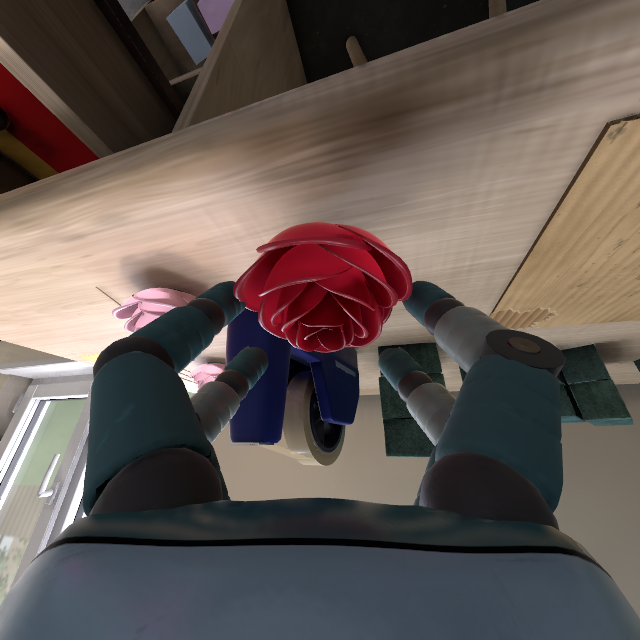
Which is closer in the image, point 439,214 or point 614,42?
point 614,42

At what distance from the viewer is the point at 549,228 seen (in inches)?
6.10

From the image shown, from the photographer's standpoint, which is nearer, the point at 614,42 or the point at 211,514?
the point at 211,514

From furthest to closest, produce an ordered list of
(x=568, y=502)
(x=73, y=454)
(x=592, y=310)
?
(x=73, y=454) > (x=568, y=502) > (x=592, y=310)

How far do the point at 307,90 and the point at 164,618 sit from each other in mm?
151

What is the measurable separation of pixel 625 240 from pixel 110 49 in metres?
0.382

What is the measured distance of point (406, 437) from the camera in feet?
0.962

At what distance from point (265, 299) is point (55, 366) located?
1.436 m

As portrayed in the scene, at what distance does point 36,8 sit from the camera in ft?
0.488

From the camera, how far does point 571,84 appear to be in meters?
0.096

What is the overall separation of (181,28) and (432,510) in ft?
2.820

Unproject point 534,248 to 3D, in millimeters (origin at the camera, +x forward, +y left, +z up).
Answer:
(170, -142, 47)

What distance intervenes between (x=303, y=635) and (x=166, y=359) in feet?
0.227

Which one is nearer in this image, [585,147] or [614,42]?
[614,42]

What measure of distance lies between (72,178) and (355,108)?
15.5cm

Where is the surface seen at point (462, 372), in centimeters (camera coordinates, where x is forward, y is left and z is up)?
(40.4, -22.4, -8.3)

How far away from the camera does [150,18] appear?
0.551 m

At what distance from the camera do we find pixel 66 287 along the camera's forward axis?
0.728 feet

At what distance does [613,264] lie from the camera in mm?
184

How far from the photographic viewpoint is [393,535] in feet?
0.099

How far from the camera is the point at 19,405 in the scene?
115.8 centimetres

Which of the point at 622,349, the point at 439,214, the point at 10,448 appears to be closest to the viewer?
the point at 439,214

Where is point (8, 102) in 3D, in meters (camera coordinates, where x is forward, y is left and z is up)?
(0.234, 0.284, 0.198)
